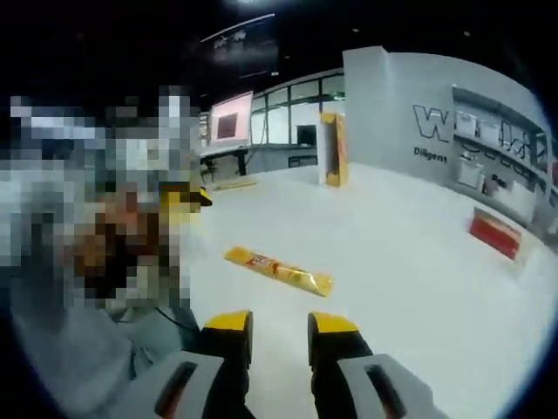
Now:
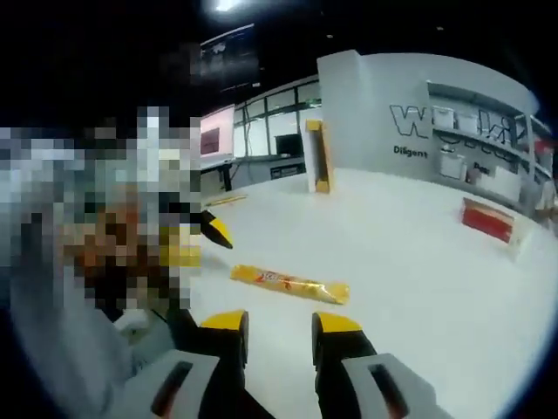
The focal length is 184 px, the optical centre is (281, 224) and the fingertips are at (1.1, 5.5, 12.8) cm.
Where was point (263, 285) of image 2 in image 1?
[252, 268]
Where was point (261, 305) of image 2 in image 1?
[248, 286]
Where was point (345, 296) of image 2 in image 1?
[327, 287]
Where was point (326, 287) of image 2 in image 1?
[314, 278]
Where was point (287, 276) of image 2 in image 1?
[276, 261]
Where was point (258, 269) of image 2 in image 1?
[251, 252]
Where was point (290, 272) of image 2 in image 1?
[281, 259]
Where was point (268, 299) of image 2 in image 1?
[255, 283]
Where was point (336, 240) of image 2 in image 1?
[334, 233]
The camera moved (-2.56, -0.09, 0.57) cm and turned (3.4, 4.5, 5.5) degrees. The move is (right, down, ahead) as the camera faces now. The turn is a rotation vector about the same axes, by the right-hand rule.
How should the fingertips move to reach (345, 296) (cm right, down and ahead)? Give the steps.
Match in image 1: (327, 287)
Lens distortion: too large to triangulate
Depth ≈ 18.5 cm
Right of the camera ≈ 7.1 cm
Down from the camera ≈ 8.0 cm
Offset = (right, down, depth) − fingertips = (7.1, 8.0, 18.5) − (1.1, 5.5, 12.8) = (6.0, 2.5, 5.7) cm
Between the fingers? no
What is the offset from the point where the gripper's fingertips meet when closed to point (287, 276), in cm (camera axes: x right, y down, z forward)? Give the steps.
Match in image 1: (276, 261)
Lens distortion: small
Corrected for the turn = (276, 261) rotated by (-3.4, -4.5, -5.5) degrees = (266, 274)
Disparity in x = 266 − 287 = -21 px
Pixels from centre = 266 − 281 = -15 px
Depth = (focal length × move right − pixels from centre × move ahead) ÷ disparity = (184 × (-2.56) − (-15) × 0.57) ÷ (-21) = (-471.04 − (-8.55)) ÷ (-21) = -462.49 ÷ (-21) = 22.0 cm
Right of the camera ≈ 0.7 cm
Down from the camera ≈ 6.4 cm
Offset = (right, down, depth) − fingertips = (0.7, 6.4, 22.0) − (1.1, 5.5, 12.8) = (-0.4, 0.9, 9.2) cm
Between the fingers? no
